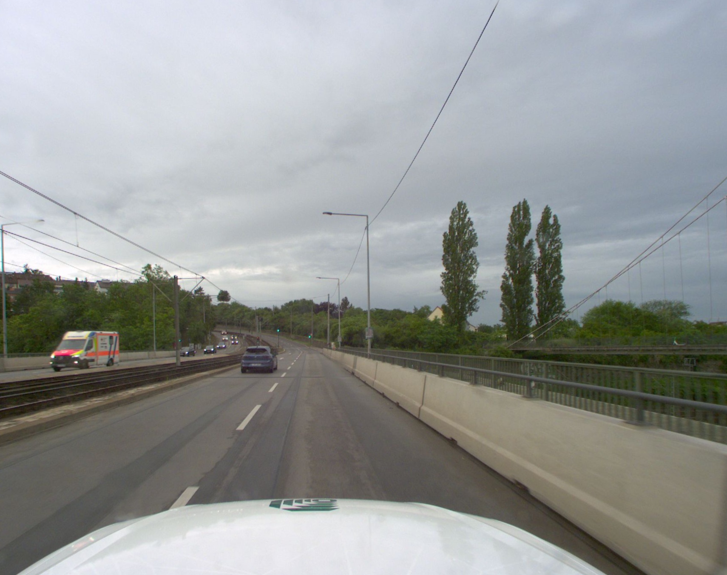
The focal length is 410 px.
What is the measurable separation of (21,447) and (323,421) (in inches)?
201

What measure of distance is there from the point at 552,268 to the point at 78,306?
82412 mm

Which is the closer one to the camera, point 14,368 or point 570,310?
point 14,368

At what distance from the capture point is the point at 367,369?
16.5 m

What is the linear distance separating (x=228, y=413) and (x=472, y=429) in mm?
5406

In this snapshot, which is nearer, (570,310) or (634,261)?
(634,261)

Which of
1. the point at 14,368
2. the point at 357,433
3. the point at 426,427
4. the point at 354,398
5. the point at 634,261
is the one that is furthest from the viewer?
the point at 634,261

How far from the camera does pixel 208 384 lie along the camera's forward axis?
15.1 m

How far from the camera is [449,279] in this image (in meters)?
79.2

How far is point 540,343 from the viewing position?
7847 cm

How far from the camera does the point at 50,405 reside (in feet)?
30.8

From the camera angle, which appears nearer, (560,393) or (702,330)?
(560,393)

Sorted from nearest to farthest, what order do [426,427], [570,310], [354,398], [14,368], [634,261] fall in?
[426,427] < [354,398] < [14,368] < [634,261] < [570,310]

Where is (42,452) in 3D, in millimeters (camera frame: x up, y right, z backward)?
(-2340, -4683, -5138)

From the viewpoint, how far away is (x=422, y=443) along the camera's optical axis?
6341 mm

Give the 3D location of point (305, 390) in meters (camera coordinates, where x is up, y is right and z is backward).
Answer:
(-3.37, -1.92, -13.24)

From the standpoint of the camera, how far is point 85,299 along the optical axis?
68.0 metres

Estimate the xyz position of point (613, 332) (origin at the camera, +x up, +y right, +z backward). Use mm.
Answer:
(-7889, 40873, -76003)

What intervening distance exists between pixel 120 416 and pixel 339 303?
51409 mm

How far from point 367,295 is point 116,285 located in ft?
204

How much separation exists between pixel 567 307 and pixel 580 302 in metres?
15.2

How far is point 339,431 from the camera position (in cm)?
705

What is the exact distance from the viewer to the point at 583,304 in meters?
67.8
